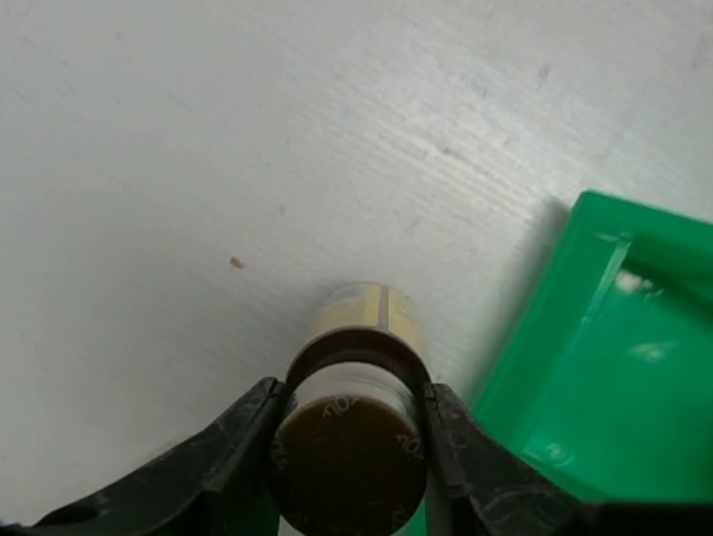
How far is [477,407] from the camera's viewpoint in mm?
255

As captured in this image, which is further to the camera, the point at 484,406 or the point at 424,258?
the point at 424,258

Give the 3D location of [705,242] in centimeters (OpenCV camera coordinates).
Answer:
(11.3, -0.8, 20.9)

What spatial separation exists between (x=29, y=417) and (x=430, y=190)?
0.204 m

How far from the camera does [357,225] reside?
0.921 ft

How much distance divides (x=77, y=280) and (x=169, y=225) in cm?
4.8

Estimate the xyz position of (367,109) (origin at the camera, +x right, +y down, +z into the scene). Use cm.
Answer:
(0.5, -6.5, 27.8)

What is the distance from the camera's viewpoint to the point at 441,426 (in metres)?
0.110

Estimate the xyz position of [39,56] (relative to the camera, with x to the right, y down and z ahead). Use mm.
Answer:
(-132, -88, 284)

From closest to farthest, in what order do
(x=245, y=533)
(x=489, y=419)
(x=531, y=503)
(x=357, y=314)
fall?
(x=531, y=503)
(x=245, y=533)
(x=357, y=314)
(x=489, y=419)

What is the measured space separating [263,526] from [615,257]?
0.561 ft

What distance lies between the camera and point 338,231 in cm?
28.1

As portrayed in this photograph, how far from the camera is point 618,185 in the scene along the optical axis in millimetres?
274

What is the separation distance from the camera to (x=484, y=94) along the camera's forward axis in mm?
275

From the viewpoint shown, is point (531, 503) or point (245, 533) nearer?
point (531, 503)

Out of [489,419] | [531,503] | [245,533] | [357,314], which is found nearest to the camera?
[531,503]

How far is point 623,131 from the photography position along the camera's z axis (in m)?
0.273

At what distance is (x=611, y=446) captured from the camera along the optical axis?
0.913 ft

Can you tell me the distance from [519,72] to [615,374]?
13.3cm

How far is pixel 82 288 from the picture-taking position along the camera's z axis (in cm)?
28.9

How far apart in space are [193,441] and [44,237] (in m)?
0.218

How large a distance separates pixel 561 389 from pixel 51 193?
23.5cm

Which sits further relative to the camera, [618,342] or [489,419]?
[618,342]
